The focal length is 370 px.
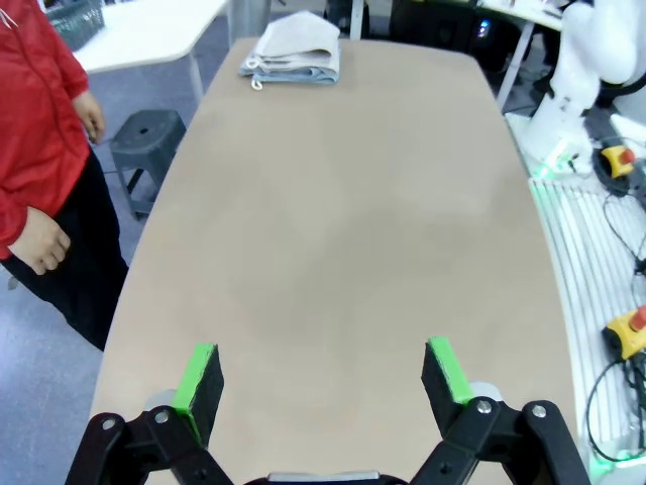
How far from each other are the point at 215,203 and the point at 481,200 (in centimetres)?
40.3

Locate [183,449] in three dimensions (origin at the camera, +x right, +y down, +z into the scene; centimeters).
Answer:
(-3.5, 5.0, 7.8)

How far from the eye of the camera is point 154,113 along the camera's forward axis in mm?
1359

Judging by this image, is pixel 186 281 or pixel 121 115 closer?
pixel 186 281

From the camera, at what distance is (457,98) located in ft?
2.214

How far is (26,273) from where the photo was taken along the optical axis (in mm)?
536

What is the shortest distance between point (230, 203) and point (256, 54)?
15.03 inches

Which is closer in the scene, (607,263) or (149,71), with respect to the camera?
(607,263)

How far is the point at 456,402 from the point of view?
0.094 metres

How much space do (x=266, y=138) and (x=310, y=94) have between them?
15.0 cm

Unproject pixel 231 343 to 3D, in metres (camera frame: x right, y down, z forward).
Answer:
(-0.104, 0.108, 0.405)

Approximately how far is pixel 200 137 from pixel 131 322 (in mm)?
339

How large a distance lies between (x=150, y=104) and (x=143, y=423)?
8.042 feet

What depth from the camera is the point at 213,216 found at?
501 mm

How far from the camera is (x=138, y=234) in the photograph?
5.091 ft

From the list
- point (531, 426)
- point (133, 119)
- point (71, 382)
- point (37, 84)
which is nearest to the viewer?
point (531, 426)

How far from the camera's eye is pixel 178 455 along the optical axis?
7.5 centimetres

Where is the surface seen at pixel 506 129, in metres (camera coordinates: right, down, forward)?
(0.362, -0.235, 0.632)

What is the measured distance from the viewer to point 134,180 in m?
1.576

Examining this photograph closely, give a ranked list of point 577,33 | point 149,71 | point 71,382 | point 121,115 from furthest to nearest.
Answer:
1. point 149,71
2. point 121,115
3. point 71,382
4. point 577,33

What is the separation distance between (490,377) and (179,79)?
8.398 ft

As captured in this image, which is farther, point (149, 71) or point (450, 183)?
point (149, 71)

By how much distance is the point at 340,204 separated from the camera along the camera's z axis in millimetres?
515
